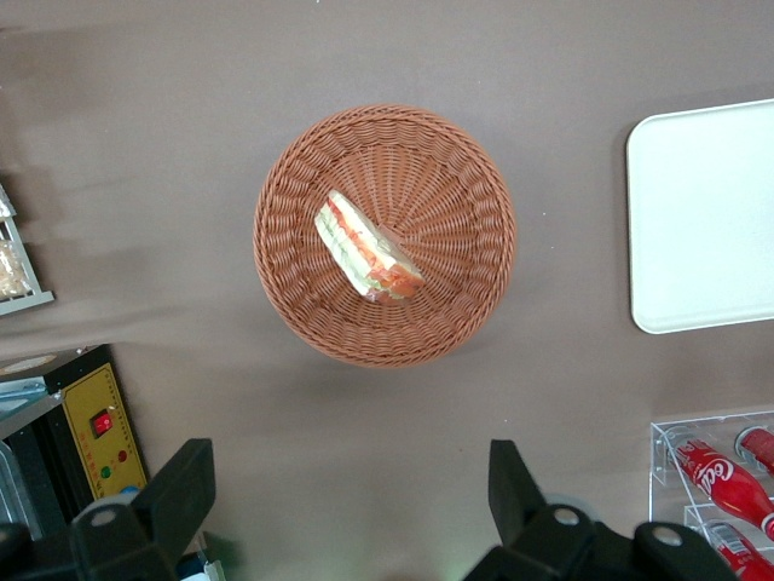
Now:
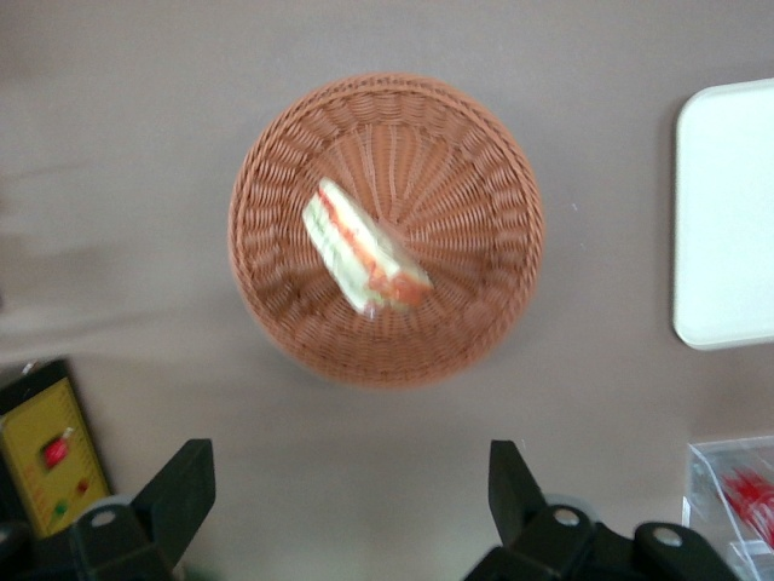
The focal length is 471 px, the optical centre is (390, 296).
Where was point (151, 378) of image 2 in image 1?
[182, 363]
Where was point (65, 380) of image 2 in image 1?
[108, 365]
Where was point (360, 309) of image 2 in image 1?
[363, 296]
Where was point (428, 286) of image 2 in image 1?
[421, 280]
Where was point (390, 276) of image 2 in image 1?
[388, 269]
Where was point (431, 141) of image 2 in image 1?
[422, 159]
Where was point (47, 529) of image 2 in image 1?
[94, 489]
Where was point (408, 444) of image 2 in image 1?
[404, 422]
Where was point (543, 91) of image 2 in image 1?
[516, 118]
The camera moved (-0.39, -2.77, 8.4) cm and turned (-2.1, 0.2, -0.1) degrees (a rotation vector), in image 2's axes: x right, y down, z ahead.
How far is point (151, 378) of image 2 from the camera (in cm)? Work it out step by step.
Match in image 1: (182, 363)
Lens distortion: small
Corrected for the turn = (182, 363) rotated by (2.1, -0.2, 0.1) degrees = (181, 345)
Parallax in y = 345 − 378 = -33 px
Pixels from centre = 345 − 296 = 49 px
Depth = (focal length × move down − pixels from centre × move ahead) / parallax = (471 × (-2.77) − 49 × 8.4) / (-33) = (-1304.67 − 411.6) / (-33) = -1716.27 / (-33) = 52.0 cm
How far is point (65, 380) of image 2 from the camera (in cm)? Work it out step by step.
Match in image 1: (108, 365)
Lens distortion: small
Corrected for the turn = (108, 365) rotated by (2.1, -0.2, 0.1) degrees = (107, 347)
Parallax in x = 107 − 65 = 42 px
Pixels from centre = 107 − 390 = -283 px
Depth = (focal length × move right − pixels from centre × move ahead) / parallax = (471 × (-0.39) − (-283) × 8.4) / 42 = (-183.69 − (-2377.2)) / 42 = 2193.51 / 42 = 52.2 cm
